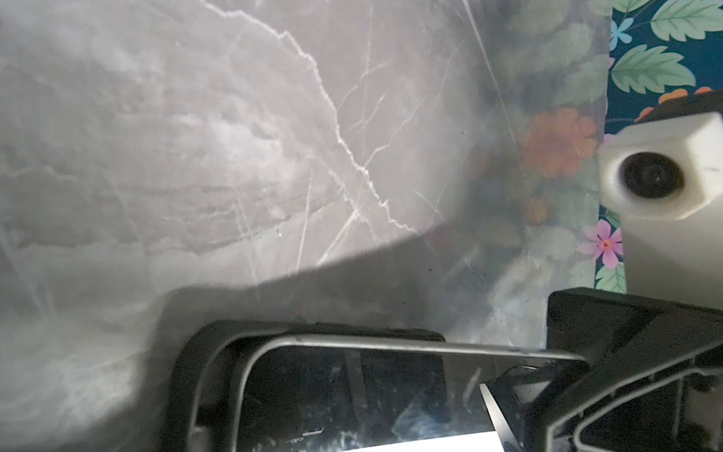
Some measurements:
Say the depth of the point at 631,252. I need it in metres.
0.225 metres.
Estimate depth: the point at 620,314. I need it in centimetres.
21.3 centimetres.
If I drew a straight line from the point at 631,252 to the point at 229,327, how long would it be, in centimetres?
20.1 centimetres.
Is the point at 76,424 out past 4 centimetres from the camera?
Yes.
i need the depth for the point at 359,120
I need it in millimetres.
154 millimetres.
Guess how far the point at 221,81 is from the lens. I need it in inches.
4.0 inches.
